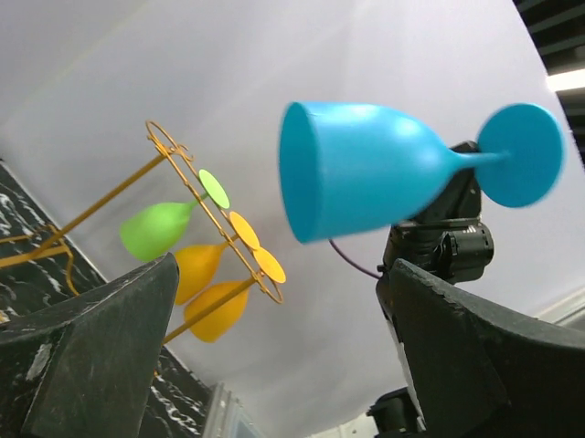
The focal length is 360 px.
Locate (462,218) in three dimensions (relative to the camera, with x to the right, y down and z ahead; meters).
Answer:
(0.171, -0.003, 0.344)

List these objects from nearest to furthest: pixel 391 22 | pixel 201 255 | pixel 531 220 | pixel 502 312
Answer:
1. pixel 502 312
2. pixel 201 255
3. pixel 391 22
4. pixel 531 220

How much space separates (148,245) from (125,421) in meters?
0.497

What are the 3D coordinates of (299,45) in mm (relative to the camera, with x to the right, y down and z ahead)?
(26, -338, 682)

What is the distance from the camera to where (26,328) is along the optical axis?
0.075m

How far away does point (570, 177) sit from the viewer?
2.451 ft

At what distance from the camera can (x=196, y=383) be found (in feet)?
2.627

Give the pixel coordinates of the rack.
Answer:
[196, 192]

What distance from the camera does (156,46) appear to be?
690 mm

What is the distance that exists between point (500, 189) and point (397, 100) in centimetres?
48.1

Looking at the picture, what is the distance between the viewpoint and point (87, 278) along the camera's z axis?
70.0 cm

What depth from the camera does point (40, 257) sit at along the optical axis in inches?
24.83

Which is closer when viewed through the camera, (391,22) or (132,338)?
(132,338)

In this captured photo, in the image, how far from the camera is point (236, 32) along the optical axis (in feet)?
2.233

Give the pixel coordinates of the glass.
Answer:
(366, 169)

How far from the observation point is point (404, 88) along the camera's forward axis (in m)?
0.695

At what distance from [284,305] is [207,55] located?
547 millimetres

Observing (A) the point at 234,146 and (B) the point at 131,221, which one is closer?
(B) the point at 131,221

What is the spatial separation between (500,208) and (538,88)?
0.809 feet
